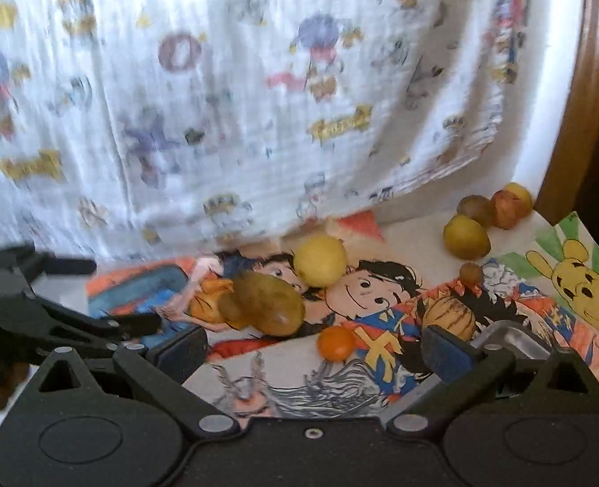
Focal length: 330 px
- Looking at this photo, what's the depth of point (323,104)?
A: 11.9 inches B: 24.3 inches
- A
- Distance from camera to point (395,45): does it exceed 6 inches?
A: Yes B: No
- A
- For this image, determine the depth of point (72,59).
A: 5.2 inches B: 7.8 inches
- B
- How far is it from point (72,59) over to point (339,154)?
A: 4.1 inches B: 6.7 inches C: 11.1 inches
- C
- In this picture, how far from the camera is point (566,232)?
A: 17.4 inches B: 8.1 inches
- A
